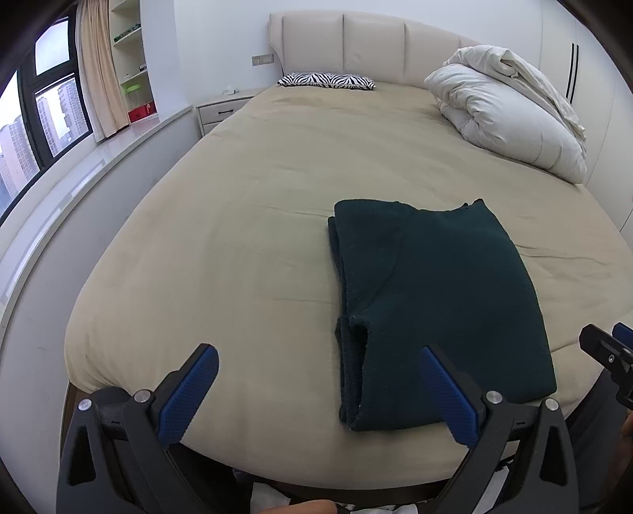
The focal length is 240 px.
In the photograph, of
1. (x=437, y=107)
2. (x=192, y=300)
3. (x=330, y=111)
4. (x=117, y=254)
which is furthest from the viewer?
(x=437, y=107)

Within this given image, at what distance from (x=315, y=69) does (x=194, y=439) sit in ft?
6.447

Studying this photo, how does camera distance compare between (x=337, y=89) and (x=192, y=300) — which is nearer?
(x=192, y=300)

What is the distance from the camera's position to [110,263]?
277mm

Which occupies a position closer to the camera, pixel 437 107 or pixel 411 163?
pixel 411 163

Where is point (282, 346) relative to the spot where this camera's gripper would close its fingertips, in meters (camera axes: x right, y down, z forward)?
(-0.031, 0.029, 0.080)

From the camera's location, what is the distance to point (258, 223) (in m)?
0.312

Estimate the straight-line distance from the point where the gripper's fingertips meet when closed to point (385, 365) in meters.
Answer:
0.079

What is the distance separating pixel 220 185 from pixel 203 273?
19.8 cm

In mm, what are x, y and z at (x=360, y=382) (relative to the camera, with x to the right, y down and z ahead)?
(34, 85, 178)

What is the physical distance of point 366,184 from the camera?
373 mm

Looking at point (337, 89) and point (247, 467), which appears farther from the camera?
point (337, 89)

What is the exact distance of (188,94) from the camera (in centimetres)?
128.7

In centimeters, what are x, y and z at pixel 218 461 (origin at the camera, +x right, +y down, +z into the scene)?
(-8.1, 15.4, 14.5)

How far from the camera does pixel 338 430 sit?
16.5cm

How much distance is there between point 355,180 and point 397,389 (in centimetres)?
32.7

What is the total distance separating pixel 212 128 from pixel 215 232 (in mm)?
1727

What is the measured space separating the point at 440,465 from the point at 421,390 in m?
0.076

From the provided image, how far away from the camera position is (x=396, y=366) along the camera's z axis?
176 mm

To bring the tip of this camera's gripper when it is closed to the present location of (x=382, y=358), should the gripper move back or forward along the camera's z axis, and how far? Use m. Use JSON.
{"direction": "forward", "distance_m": 0.048}

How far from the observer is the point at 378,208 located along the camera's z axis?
274 mm

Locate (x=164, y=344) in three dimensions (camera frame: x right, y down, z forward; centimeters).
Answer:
(-15.5, 7.0, 20.6)

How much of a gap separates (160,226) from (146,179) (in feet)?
3.912

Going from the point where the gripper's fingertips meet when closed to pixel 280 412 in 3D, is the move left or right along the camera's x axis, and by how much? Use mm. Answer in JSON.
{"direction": "left", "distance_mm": 29}

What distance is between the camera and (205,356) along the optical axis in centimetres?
9.4

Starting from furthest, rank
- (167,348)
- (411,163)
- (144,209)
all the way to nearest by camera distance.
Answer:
(411,163), (144,209), (167,348)

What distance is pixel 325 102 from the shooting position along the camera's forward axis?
0.764m
